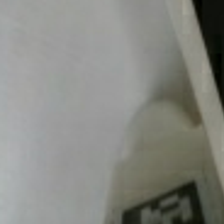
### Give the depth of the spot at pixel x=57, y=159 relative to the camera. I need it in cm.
It's about 15.2 centimetres away.

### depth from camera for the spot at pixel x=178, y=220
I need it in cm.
Depth: 8.7 centimetres.

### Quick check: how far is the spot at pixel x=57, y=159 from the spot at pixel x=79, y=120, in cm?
About 1.2 centimetres apart.

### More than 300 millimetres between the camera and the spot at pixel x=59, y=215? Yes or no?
No.

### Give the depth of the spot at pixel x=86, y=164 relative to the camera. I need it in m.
It's about 0.151 metres away.

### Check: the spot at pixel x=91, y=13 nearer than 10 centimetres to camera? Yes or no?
No.

